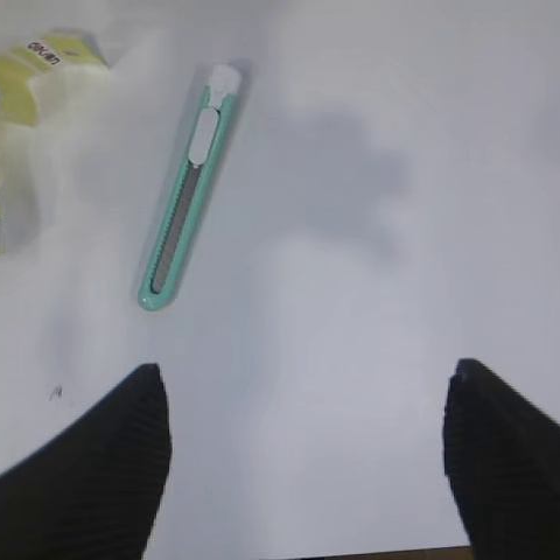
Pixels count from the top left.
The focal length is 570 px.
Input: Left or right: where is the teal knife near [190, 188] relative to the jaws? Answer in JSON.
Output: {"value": "left"}
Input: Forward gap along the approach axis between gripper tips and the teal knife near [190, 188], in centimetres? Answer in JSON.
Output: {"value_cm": 17.4}
